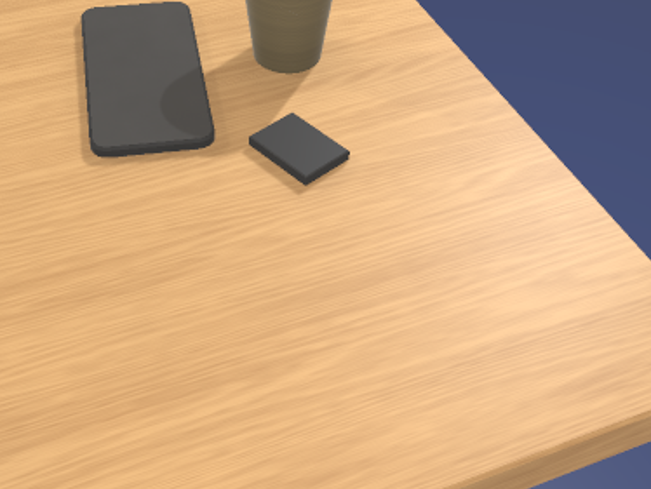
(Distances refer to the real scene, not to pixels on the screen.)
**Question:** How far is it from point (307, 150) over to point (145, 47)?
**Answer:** 5.8 inches

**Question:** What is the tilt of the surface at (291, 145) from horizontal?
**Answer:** 0°

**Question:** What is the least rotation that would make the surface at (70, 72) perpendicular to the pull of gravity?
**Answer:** 0°

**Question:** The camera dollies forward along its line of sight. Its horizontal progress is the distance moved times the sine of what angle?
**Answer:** 45°

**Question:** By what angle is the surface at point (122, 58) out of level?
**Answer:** 0°

